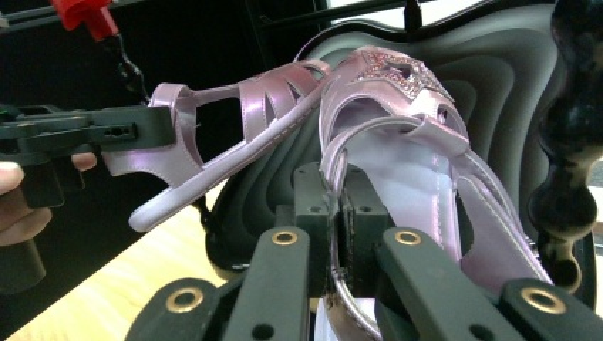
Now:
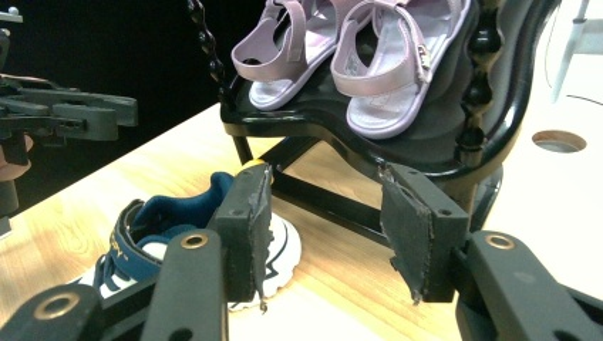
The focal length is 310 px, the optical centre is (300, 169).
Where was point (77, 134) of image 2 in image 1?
moved
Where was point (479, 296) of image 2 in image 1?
on the gripper
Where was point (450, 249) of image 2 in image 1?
on the gripper
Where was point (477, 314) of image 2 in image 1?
on the gripper
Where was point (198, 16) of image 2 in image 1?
hidden
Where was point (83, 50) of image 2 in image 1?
hidden
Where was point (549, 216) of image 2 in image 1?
out of view
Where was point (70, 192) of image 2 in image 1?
[43, 322]
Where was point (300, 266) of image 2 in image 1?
out of view
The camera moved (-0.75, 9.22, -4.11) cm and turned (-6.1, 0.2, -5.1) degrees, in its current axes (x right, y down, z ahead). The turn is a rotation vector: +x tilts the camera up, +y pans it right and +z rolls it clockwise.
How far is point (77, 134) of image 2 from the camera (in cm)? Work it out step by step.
In image 1: it moved, so can't triangulate
Estimated depth ≈ 22.5 cm
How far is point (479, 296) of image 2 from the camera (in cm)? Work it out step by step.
In image 1: it moves with the camera, so can't triangulate
Estimated depth ≈ 6.4 cm
